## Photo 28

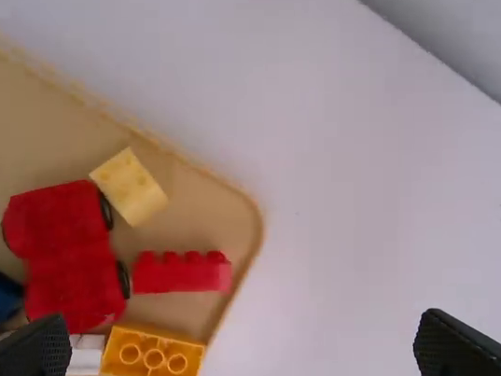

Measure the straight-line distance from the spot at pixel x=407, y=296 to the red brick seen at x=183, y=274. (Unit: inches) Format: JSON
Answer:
{"result_in": 7.8}
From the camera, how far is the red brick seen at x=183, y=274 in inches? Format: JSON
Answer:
{"result_in": 9.3}
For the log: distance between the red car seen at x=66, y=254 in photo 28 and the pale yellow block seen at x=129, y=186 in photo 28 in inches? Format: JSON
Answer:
{"result_in": 2.3}
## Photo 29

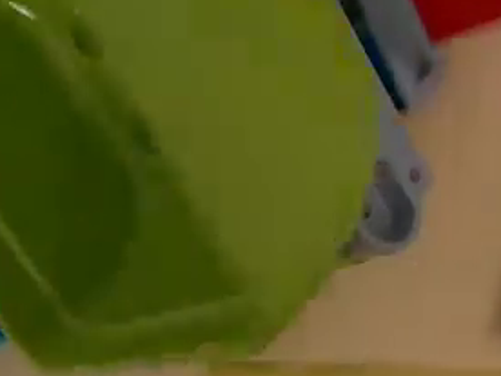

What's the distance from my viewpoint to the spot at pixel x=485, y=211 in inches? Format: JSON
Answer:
{"result_in": 5.0}
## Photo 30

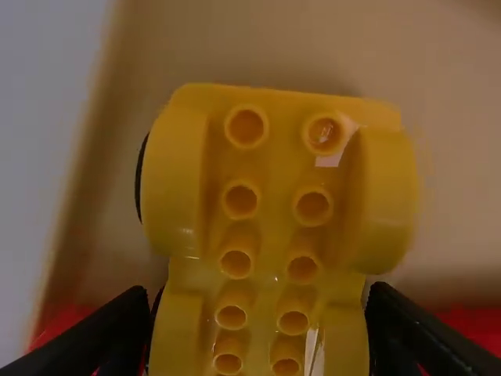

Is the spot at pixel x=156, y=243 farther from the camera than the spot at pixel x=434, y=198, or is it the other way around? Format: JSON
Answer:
{"result": "spot at pixel x=434, y=198"}
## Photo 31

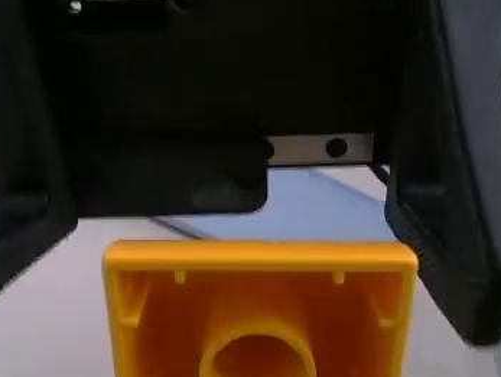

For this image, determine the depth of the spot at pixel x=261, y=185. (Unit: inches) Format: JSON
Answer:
{"result_in": 5.9}
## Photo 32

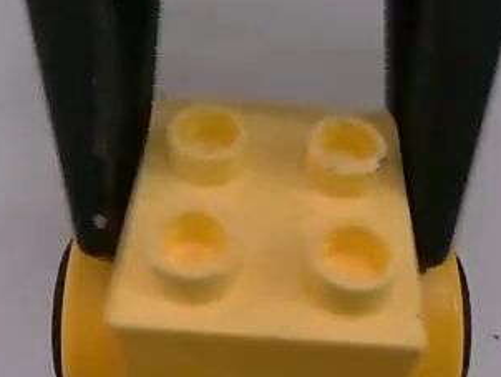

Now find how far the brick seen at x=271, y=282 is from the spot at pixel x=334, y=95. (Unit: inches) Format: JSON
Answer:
{"result_in": 4.0}
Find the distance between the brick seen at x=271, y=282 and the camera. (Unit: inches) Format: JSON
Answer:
{"result_in": 2.8}
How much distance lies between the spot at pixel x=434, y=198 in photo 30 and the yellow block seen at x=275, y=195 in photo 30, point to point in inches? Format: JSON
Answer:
{"result_in": 2.2}
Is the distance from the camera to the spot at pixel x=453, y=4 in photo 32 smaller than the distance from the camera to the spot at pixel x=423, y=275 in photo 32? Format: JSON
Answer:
{"result": true}
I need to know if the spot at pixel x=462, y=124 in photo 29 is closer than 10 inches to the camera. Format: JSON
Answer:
{"result": true}
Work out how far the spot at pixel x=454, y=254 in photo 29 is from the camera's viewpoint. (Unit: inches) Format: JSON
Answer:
{"result_in": 5.2}
